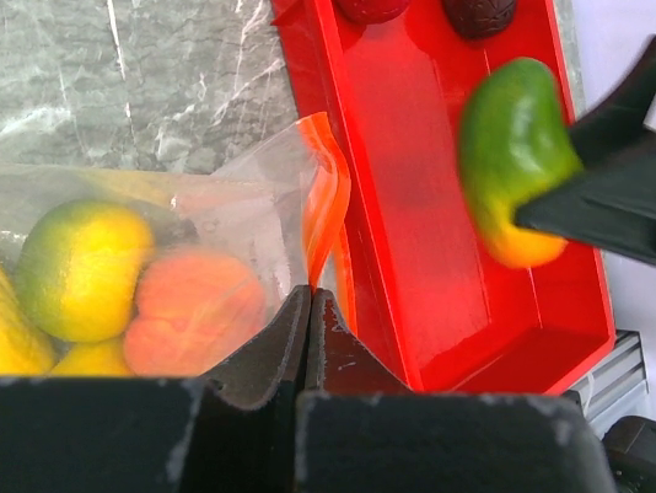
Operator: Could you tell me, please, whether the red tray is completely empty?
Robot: No, it isn't empty.
Operator: Check whether the width of the yellow-green fruit at (x=79, y=266) is under 2.6 cm. (yes/no)
Robot: No
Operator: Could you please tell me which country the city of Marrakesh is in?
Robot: Marrakesh is in Morocco.
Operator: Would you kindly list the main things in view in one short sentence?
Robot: There are dark gripper jaws, a clear bag of colourful fruit with an orange edge, a red tray with dark red round items, a green and yellow mango-like fruit, and a grey marbled surface.
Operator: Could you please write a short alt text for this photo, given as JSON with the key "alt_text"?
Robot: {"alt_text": "Dark gripper jaws hold the edge of a clear bag of fruit while another gripper holds a mango-like fruit over a red tray."}
